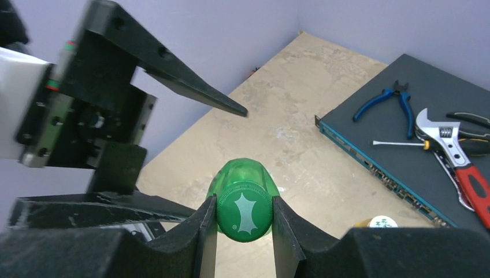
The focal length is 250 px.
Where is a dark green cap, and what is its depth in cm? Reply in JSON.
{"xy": [244, 209], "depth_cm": 12.6}
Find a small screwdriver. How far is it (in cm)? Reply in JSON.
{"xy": [475, 147], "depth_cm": 43.8}
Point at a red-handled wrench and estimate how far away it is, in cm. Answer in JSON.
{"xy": [441, 130], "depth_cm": 45.8}
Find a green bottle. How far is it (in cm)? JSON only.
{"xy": [244, 187], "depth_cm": 13.0}
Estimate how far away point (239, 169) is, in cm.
17.1
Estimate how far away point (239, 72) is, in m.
0.778
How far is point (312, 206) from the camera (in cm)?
52.2
